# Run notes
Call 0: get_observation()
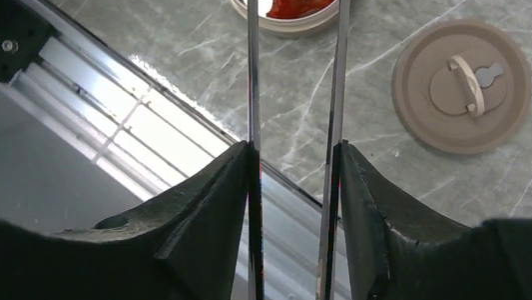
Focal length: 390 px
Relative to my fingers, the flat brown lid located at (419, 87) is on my right.
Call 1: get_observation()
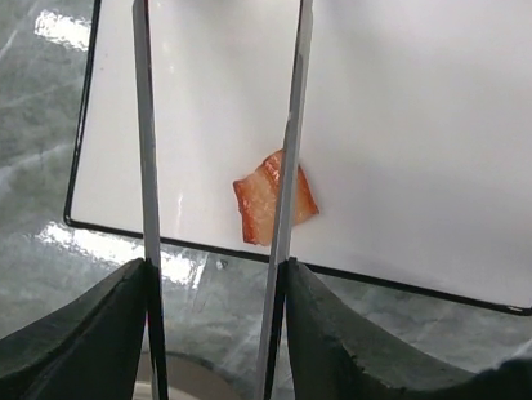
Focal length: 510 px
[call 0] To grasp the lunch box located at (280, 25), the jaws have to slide left.
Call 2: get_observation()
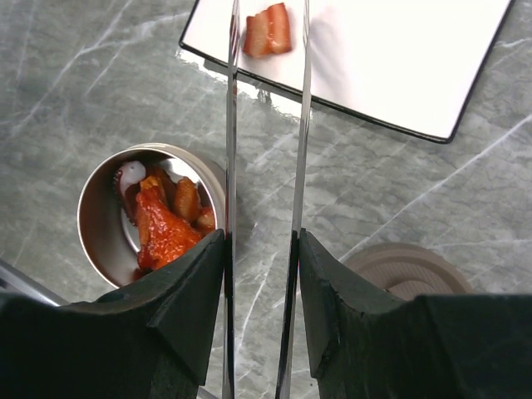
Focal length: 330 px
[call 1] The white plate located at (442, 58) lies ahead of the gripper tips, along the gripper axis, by 0.108 m.
